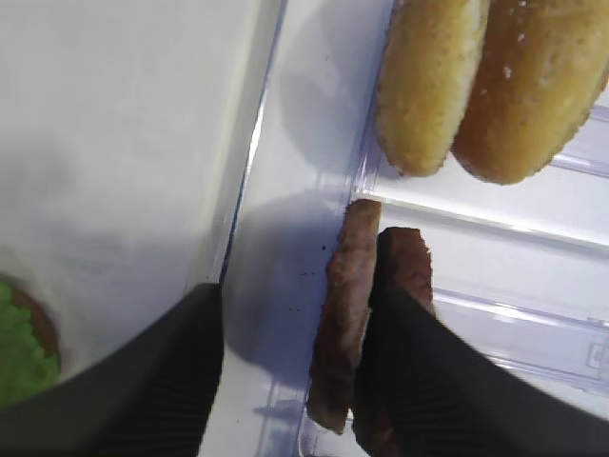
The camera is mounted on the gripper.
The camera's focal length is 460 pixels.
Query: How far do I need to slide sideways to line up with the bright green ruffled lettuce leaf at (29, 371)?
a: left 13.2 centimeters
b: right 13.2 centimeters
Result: a
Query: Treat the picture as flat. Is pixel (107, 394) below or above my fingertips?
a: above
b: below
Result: b
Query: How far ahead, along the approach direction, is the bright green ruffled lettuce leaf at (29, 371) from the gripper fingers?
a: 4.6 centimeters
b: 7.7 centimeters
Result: b
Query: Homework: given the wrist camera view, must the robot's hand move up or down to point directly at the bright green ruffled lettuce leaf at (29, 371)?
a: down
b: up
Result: a
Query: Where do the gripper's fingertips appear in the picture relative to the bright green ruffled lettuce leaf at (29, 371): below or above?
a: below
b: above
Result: b
